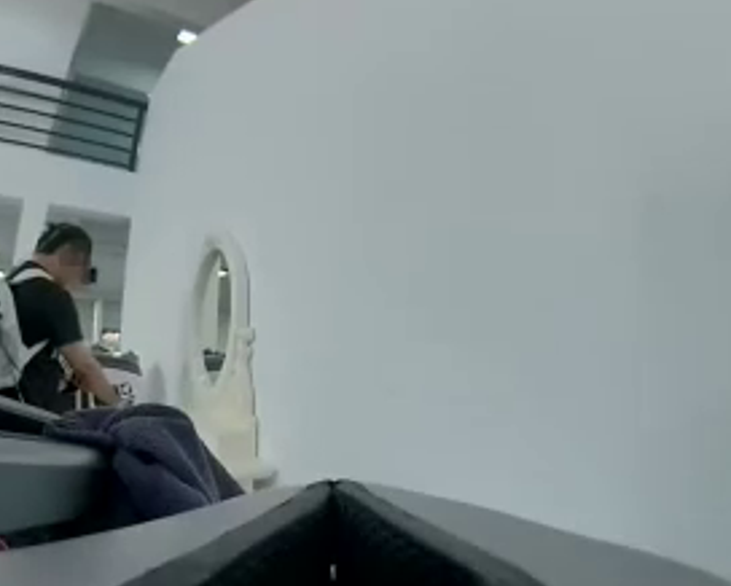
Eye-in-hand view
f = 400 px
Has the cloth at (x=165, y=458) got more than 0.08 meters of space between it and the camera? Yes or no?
Yes
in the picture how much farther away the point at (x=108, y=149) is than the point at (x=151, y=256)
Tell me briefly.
Close to 0.84 meters.
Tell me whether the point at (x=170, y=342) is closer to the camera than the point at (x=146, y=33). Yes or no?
Yes
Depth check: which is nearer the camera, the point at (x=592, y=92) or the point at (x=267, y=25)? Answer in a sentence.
It looks like the point at (x=592, y=92) is nearer.
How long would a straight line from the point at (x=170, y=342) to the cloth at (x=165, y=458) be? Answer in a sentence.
The distance is about 2.19 meters.
